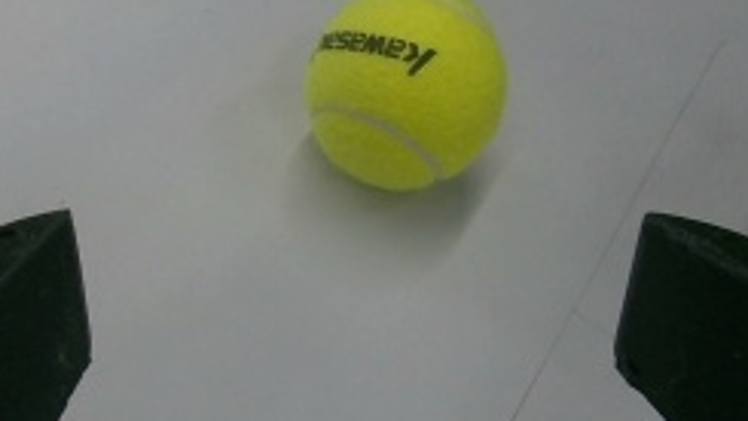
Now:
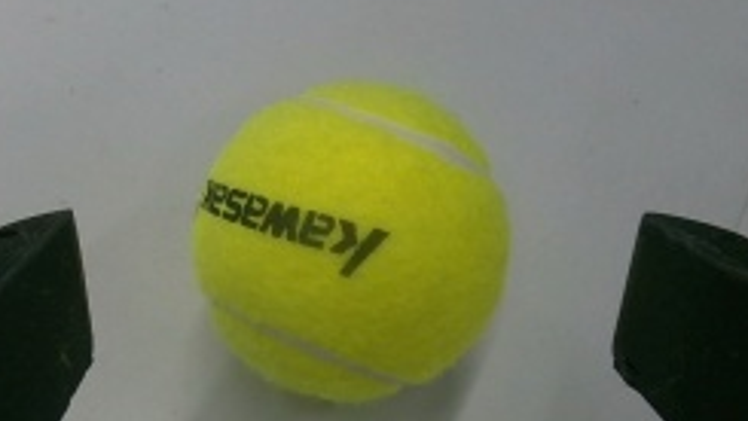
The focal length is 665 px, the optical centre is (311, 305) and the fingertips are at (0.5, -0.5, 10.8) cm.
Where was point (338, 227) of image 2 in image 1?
[408, 47]
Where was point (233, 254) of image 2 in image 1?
[341, 68]
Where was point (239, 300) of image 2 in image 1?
[343, 97]
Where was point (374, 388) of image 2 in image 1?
[418, 168]
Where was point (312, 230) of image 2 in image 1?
[393, 48]
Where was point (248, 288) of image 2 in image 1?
[350, 87]
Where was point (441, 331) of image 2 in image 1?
[464, 120]
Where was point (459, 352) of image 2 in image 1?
[475, 152]
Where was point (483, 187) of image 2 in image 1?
[491, 40]
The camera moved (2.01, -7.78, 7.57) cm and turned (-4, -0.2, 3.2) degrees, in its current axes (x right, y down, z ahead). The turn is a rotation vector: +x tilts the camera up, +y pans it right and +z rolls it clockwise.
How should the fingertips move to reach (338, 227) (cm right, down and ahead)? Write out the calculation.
Same point in image 1: (408, 47)
Lens distortion: small
Without the rotation = (408, 47) rotated by (4, 0.2, -3.2) degrees = (397, -13)
Disparity in y = -13 − 227 = -240 px
Pixels from centre = -13 − 305 = -318 px
Depth = (focal length × move down − pixels from centre × move ahead) / disparity = (665 × (-7.78) − (-318) × 7.57) / (-240) = (-5173.7 − (-2407.26)) / (-240) = -2766.44 / (-240) = 11.5 cm
Right of the camera = (x − centre x) × depth / focal length = (338 − 311) × 11.5 / 665 = 0.5 cm
Down from the camera = (y − centre y) × depth / focal length = (227 − 305) × 11.5 / 665 = -1.3 cm
From the fingertips = (right, down, depth) − fingertips = (0.5, -1.3, 11.5) − (0.5, -0.5, 10.8) = (0.0, -0.8, 0.7) cm
Between the fingers? maybe
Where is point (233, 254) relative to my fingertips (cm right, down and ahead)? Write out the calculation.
Same point in image 1: (341, 68)
Lens distortion: small
Without the rotation = (341, 68) rotated by (4, 0.2, -3.2) degrees = (329, 13)
Disparity in y = 13 − 254 = -241 px
Pixels from centre = 13 − 305 = -292 px
Depth = (focal length × move down − pixels from centre × move ahead) / disparity = (665 × (-7.78) − (-292) × 7.57) / (-241) = (-5173.7 − (-2210.44)) / (-241) = -2963.26 / (-241) = 12.3 cm
Right of the camera = (x − centre x) × depth / focal length = (233 − 311) × 12.3 / 665 = -1.4 cm
Down from the camera = (y − centre y) × depth / focal length = (254 − 305) × 12.3 / 665 = -0.9 cm
From the fingertips = (right, down, depth) − fingertips = (-1.4, -0.9, 12.3) − (0.5, -0.5, 10.8) = (-1.9, -0.4, 1.5) cm
Between the fingers? no
